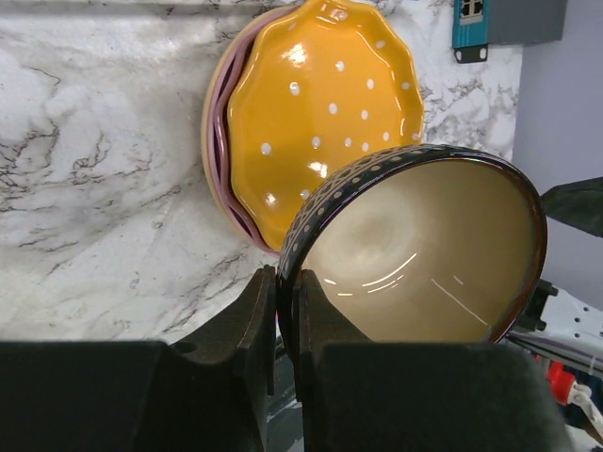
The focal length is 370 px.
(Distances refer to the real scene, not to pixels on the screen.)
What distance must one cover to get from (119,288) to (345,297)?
166 mm

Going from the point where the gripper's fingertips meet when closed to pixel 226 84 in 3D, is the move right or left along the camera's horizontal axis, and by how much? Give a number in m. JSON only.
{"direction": "left", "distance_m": 0.044}

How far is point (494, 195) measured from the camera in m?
0.14

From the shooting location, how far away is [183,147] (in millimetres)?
264

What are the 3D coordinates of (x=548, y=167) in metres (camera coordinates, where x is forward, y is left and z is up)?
(0.690, -0.461, 0.120)

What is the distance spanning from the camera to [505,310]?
0.540 ft

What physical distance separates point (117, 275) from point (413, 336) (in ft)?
0.65

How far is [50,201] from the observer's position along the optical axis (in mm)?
216

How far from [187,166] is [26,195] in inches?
3.90

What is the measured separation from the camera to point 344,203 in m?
0.12

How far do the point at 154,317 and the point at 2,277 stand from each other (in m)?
0.10

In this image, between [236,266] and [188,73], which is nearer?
[188,73]

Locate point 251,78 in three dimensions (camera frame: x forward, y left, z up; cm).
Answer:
(23.0, 3.4, 9.5)

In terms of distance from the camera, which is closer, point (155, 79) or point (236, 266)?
point (155, 79)

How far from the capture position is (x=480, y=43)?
0.45 m

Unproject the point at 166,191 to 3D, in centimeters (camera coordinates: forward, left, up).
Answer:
(26.2, 9.9, 2.8)

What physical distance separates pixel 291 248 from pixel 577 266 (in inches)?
31.24

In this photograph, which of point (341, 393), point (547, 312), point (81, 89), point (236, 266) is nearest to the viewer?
point (341, 393)

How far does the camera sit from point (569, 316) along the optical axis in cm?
44.7

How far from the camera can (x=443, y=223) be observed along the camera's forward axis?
17.4 cm

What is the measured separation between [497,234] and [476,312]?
0.04 m

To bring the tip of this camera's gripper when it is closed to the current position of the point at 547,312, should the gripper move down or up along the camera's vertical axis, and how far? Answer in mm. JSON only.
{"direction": "down", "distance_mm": 83}

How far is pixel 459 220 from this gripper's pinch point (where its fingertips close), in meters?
0.08

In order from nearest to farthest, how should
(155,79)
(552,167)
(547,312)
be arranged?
(155,79), (547,312), (552,167)

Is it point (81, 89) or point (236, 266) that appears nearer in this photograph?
point (81, 89)

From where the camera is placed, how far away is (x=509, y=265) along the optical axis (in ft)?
0.53

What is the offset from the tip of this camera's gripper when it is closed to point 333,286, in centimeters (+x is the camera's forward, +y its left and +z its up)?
(2.9, -2.0, -0.8)
